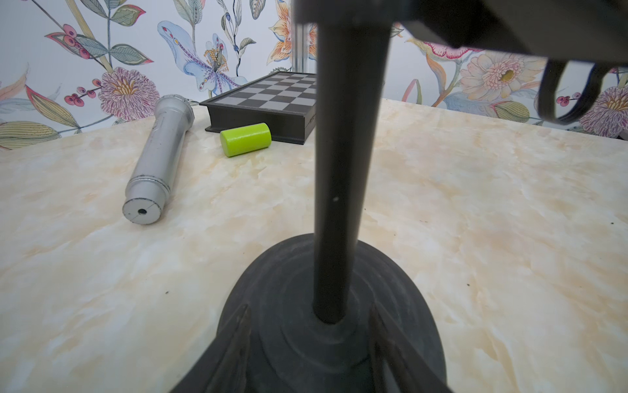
If an object at the centre and the microphone were listed from left to right, would the microphone be listed before or after the centre object?
Answer: before
In a horizontally flipped print of this photo, which half, left or right, should you tell a friend to check for the microphone?
Answer: right
